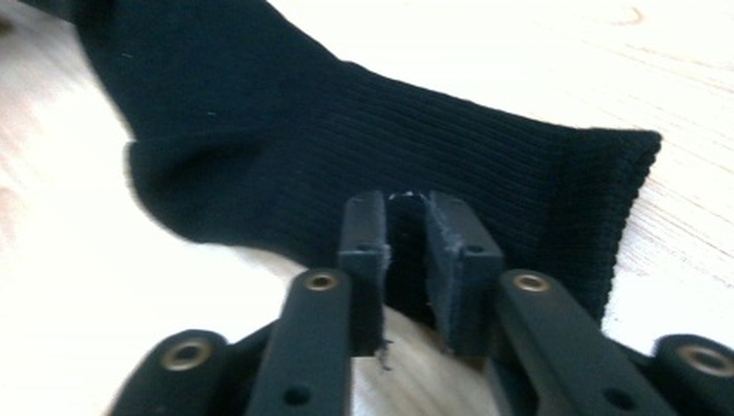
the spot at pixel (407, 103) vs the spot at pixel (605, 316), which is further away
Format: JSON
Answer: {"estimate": "spot at pixel (407, 103)"}
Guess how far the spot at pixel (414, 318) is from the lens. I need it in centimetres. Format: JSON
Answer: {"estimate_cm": 9.8}
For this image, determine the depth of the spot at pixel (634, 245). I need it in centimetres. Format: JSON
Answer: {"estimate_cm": 11.5}
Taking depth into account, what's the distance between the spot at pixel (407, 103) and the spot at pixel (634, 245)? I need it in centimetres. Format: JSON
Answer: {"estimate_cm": 8.3}
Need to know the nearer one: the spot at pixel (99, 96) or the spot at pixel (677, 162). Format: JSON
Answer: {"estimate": "spot at pixel (677, 162)"}
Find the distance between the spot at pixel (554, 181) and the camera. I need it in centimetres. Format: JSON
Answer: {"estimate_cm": 9.8}
